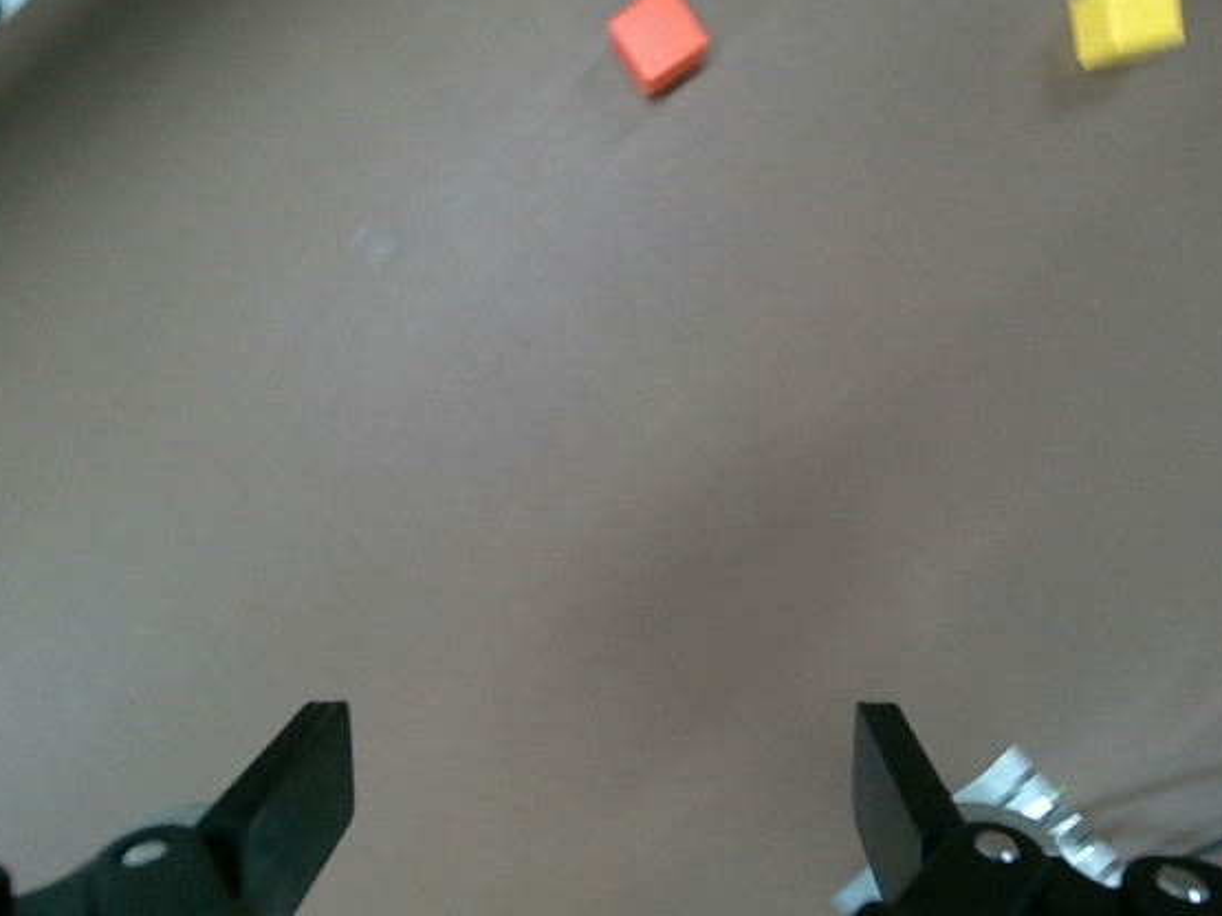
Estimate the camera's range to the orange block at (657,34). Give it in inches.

22.6 inches.

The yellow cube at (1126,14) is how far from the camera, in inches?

23.3 inches.

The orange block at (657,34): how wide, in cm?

5.6 centimeters.

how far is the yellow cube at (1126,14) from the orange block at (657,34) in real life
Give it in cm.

32.9 centimeters.

